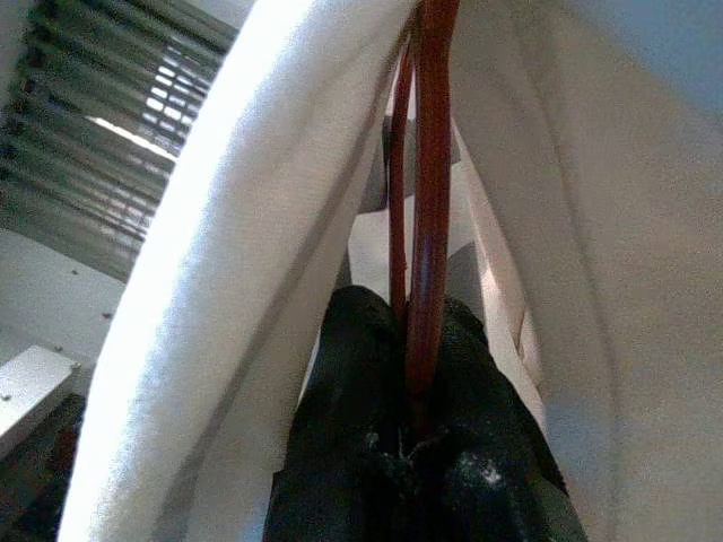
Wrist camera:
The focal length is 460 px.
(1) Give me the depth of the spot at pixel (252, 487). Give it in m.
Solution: I'd say 0.066 m.
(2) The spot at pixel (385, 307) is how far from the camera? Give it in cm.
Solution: Its depth is about 8.2 cm.
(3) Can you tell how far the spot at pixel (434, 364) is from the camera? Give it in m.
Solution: Somewhere near 0.065 m.
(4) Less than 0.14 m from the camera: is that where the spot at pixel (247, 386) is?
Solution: yes
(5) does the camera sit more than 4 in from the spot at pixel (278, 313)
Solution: no
